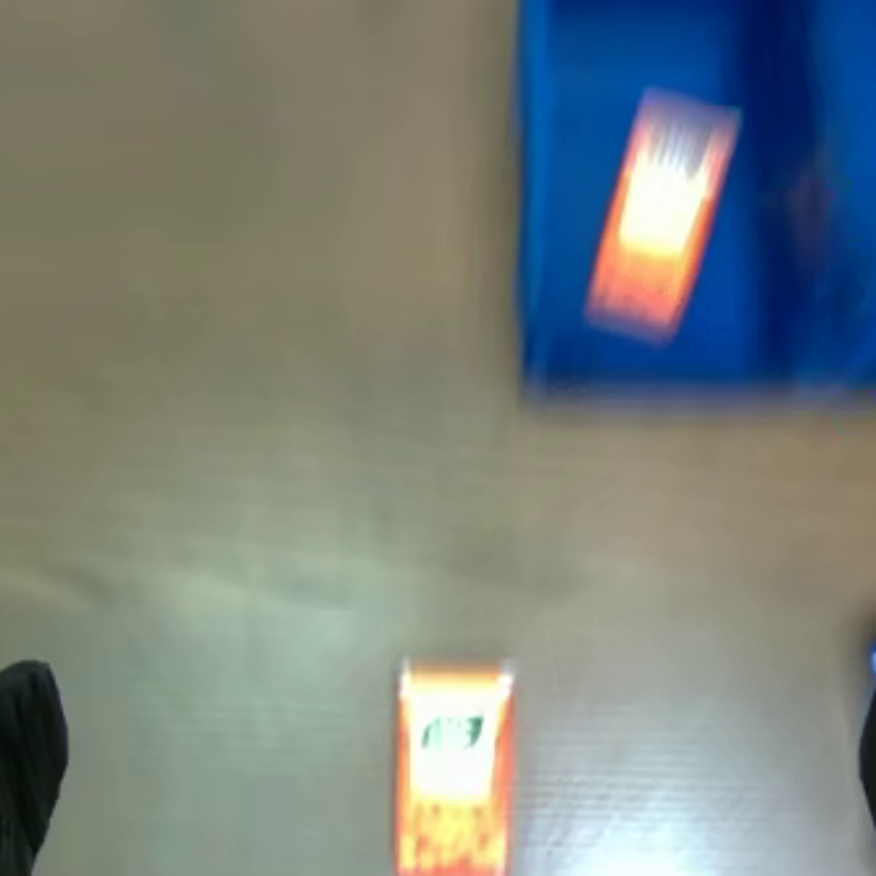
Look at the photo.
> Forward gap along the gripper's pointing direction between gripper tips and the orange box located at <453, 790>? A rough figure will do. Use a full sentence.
The axial distance from the jaws to the orange box located at <453, 790> is 5 inches.
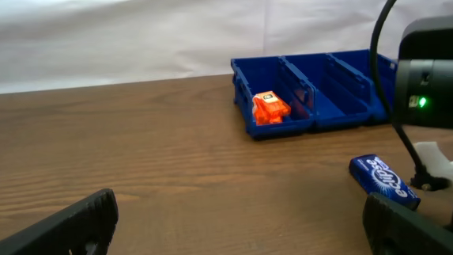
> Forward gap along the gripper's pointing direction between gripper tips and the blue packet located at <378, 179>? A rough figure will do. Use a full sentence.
The axial distance from the jaws to the blue packet located at <378, 179> is 7 inches.
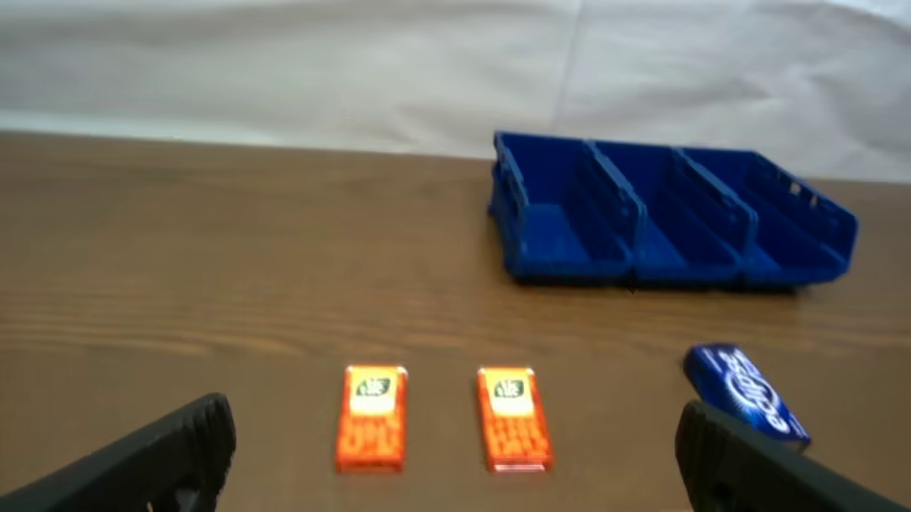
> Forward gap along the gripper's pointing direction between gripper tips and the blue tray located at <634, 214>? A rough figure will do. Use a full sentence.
The axial distance from the jaws to the blue tray located at <634, 214> is 11 inches.
